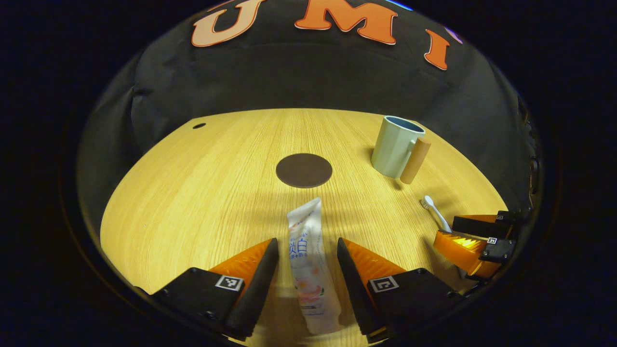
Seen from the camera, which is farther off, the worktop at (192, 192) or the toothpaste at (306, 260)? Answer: The worktop
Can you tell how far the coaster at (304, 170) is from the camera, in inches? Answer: 10.2 in
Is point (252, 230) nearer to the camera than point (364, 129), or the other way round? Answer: Point (252, 230)
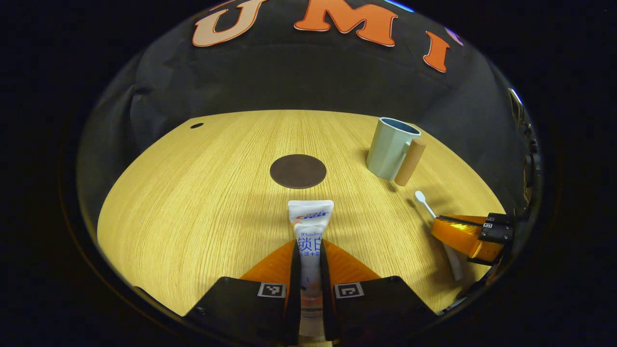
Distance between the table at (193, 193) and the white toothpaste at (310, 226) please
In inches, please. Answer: 7.9 in
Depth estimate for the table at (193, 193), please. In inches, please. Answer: 7.9 in
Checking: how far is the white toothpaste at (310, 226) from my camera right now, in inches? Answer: 5.5 in
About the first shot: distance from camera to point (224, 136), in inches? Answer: 14.6 in
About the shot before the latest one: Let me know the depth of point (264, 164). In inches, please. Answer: 10.7 in
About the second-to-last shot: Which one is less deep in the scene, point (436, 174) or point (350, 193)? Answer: Point (350, 193)
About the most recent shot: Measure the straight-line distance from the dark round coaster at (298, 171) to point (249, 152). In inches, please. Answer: 4.9 in
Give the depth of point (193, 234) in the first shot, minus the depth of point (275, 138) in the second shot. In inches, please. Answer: -8.6 in
